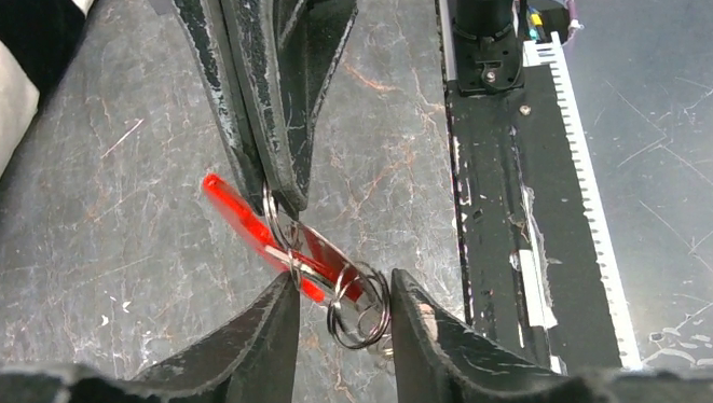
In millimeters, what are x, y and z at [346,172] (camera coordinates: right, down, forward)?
(-10, -30, 491)

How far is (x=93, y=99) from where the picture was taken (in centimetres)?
60.8

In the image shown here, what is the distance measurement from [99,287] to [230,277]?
0.142 m

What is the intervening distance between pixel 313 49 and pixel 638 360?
0.365 metres

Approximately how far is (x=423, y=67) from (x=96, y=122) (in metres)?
0.412

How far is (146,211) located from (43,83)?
0.252 metres

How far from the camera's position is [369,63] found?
0.562m

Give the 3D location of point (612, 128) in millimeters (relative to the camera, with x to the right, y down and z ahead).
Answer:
(253, -72, 467)

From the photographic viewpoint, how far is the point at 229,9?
0.324 feet

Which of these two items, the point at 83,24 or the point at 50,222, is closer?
the point at 50,222

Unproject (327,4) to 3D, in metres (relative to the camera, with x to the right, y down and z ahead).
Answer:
(-0.009, -0.061, 0.146)

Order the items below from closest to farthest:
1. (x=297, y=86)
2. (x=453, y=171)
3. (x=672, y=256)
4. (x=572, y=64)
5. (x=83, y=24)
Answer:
(x=297, y=86), (x=672, y=256), (x=453, y=171), (x=572, y=64), (x=83, y=24)

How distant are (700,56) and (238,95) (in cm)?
56.0

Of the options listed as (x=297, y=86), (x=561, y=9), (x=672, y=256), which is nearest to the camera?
(x=297, y=86)

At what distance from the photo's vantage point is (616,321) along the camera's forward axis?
14.89 inches

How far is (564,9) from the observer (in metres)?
0.550

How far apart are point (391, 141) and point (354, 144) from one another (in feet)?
0.130

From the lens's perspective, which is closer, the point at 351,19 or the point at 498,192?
the point at 351,19

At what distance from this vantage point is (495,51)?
521 mm

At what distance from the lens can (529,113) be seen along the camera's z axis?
48.8cm

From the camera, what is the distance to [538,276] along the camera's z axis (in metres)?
0.406

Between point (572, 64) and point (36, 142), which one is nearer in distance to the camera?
point (572, 64)

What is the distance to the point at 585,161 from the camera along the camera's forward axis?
1.488 feet
